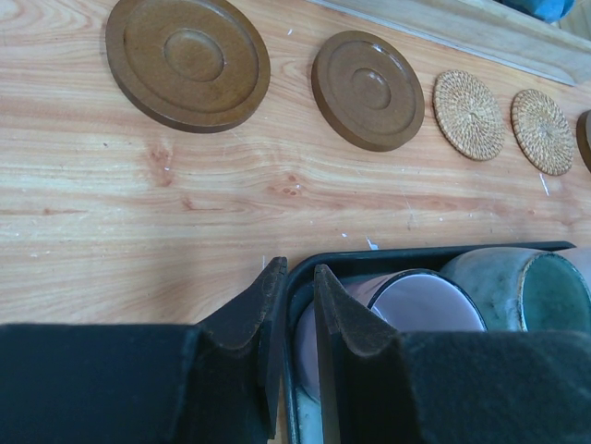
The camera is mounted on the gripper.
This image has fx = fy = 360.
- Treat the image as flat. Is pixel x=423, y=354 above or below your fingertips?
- Below.
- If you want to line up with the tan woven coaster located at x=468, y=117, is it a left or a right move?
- Right.
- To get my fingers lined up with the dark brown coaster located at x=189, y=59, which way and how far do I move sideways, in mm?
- Left: 80 mm.
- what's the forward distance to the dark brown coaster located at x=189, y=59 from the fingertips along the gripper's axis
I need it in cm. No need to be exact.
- 16 cm.
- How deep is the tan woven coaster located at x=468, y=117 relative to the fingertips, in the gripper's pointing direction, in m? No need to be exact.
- 0.24 m.
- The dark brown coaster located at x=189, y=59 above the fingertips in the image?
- Yes.
